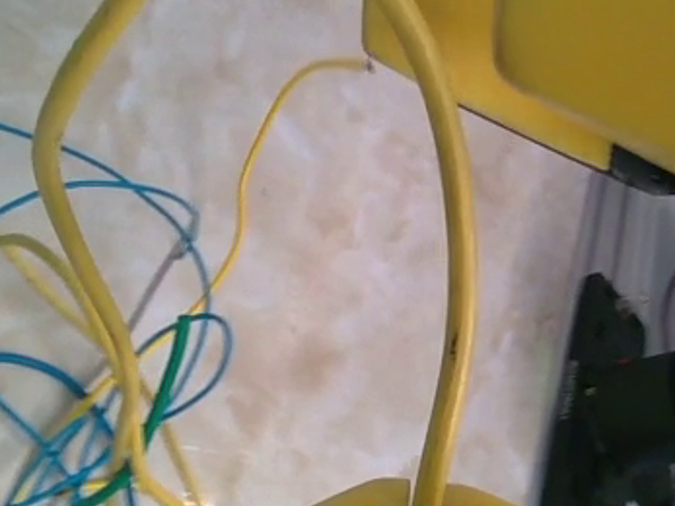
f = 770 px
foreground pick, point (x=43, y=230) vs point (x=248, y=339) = Point (x=43, y=230)
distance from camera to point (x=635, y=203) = 594 mm
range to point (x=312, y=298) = 338 mm
